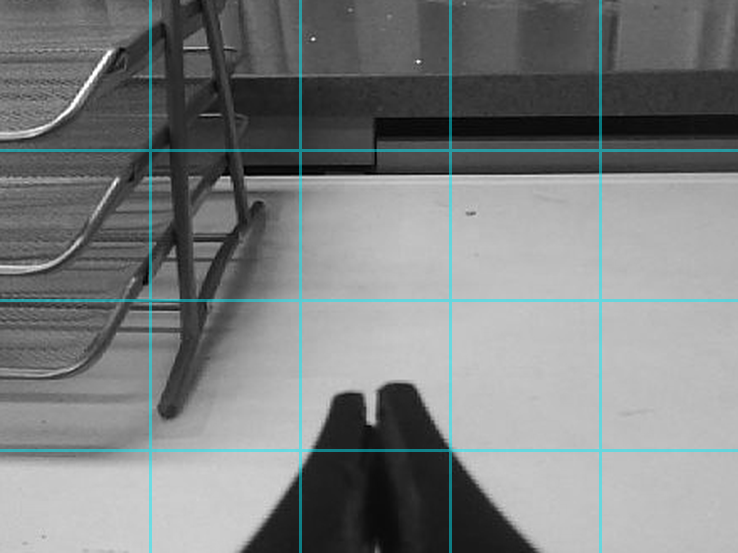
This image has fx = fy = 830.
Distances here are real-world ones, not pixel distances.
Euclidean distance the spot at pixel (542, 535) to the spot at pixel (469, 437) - 70 millimetres
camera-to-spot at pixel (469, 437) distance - 424 millimetres
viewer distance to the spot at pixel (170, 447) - 423 millimetres
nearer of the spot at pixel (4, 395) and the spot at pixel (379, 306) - the spot at pixel (4, 395)
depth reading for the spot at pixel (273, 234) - 644 millimetres
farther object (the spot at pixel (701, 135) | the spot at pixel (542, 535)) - the spot at pixel (701, 135)
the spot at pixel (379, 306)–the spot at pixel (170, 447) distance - 173 millimetres
